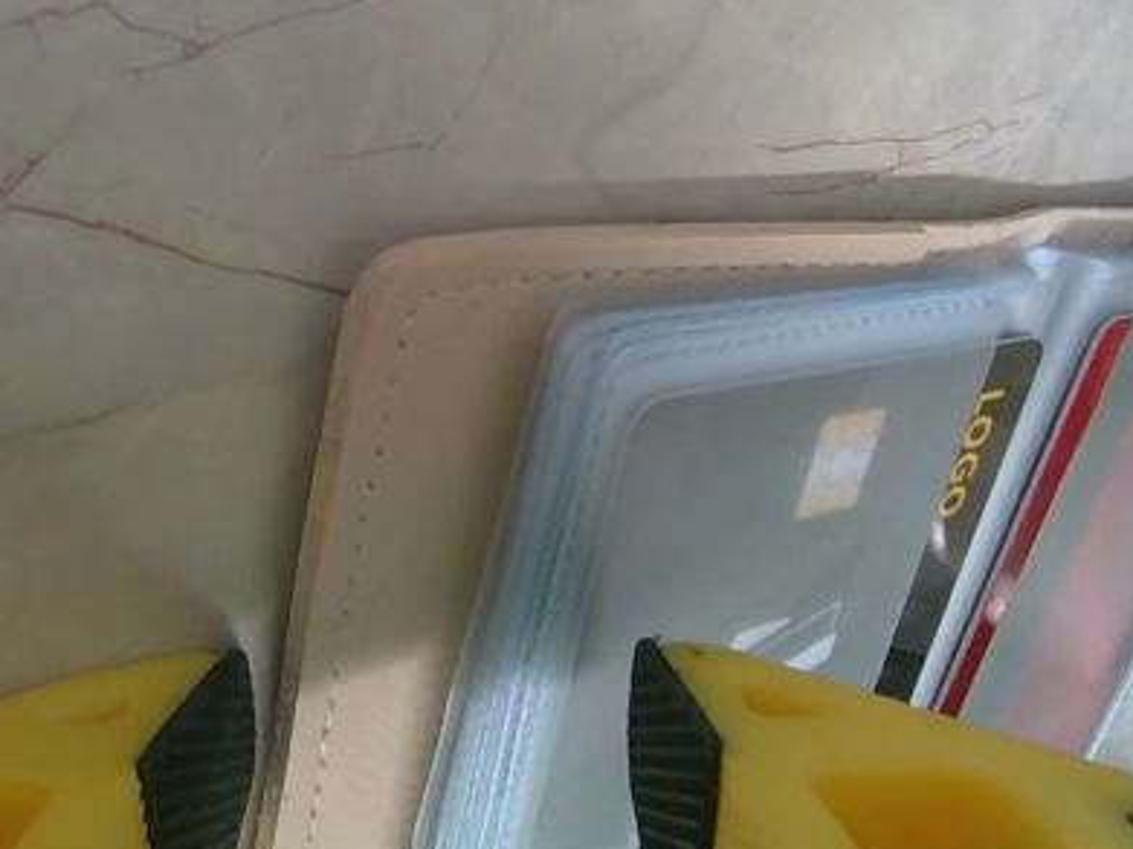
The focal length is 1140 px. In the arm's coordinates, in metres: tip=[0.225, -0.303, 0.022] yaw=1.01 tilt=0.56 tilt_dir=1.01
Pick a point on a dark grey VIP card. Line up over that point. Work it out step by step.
Dark grey VIP card: pixel (1015, 360)
Where the gripper would land: (421, 685)
Offset right in the image ~ 0.067 m
Offset up in the image ~ 0.013 m
Image right, in the arm's axes = (cos(yaw), sin(yaw)) = (cos(1.01), sin(1.01)) = (0.532, 0.847)
Image up, in the arm's axes = (-sin(yaw), cos(yaw)) = (-0.847, 0.532)
Move = offset right * image right + offset up * image up = 0.067 * (0.532, 0.847) + 0.013 * (-0.847, 0.532) = (0.025, 0.064) m
Target = tip + move = (0.225, -0.303) + (0.025, 0.064) = (0.250, -0.239) m
Length of the move = sqrt(0.025**2 + 0.064**2) = 0.069 m
Lined up before moving (within 0.02 m)? 0.069 >= 0.02, so no
